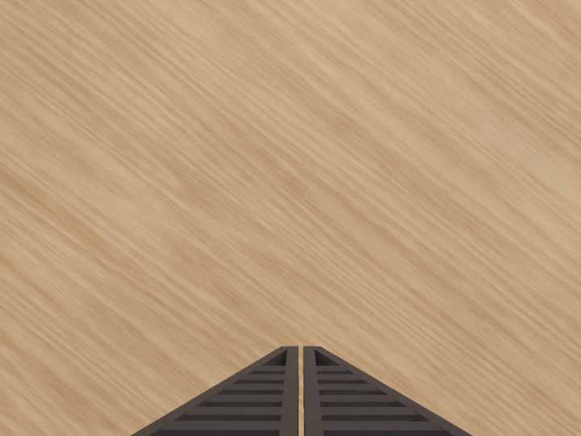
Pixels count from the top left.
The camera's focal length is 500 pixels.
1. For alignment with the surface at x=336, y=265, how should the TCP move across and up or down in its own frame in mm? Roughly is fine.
right by 13 mm / up by 10 mm
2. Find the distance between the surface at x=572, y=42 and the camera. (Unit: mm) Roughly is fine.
181 mm
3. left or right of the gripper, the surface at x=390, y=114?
right
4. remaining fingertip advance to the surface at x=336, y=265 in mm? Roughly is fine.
68 mm
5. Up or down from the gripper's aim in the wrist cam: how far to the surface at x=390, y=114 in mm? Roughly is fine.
up by 65 mm
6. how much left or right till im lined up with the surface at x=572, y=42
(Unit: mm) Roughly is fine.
right by 98 mm
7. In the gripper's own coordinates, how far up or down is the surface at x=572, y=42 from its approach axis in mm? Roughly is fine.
up by 91 mm
